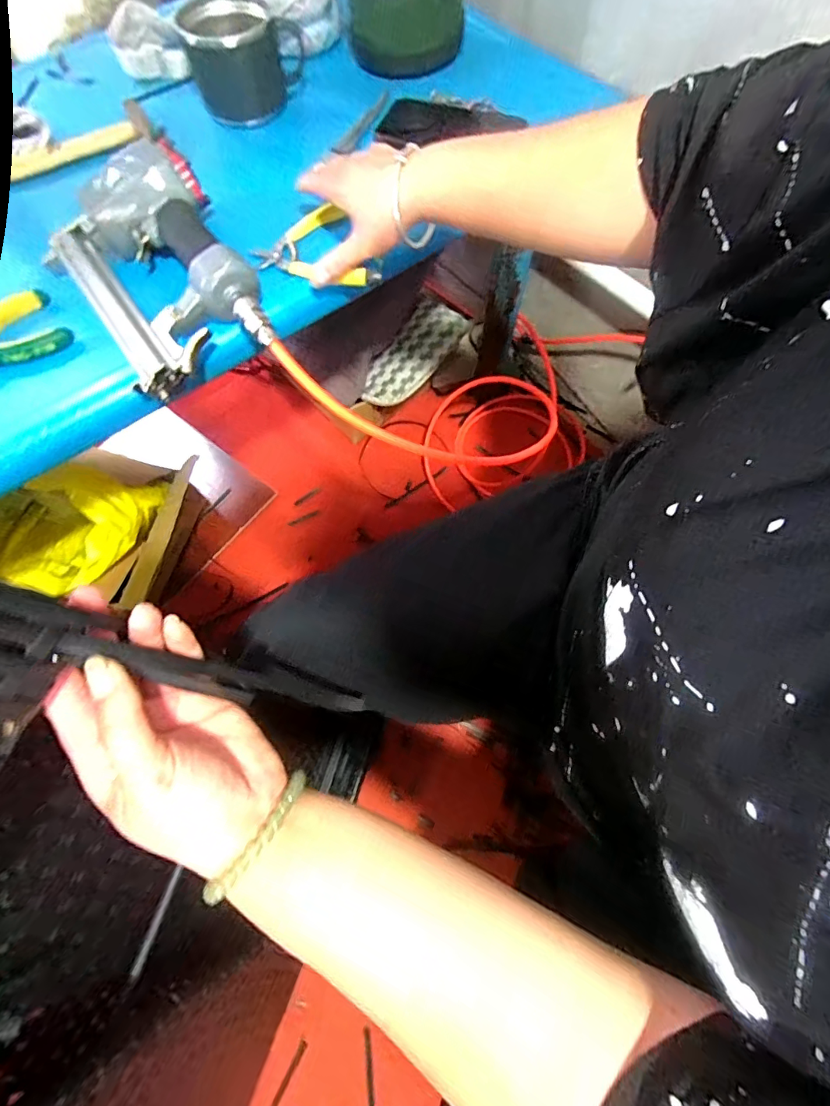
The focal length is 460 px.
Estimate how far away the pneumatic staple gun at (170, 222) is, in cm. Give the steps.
Opposite edges: (128, 145), (260, 329)
Physical size across the view ≈ 20.9 cm
Size in the image = √((260 − 128)² + (329 − 145)²) = 226 px
Depth = focal length × physical size / size in the image = 460 × 20.9 / 226 = 42.5 cm
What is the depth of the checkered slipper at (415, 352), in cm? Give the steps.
Opposite edges: (452, 309), (374, 406)
Physical size across the view ≈ 23.9 cm
Size in the image = √((452 − 374)² + (406 − 309)²) = 124 px
Depth = focal length × physical size / size in the image = 460 × 23.9 / 124 = 88.7 cm
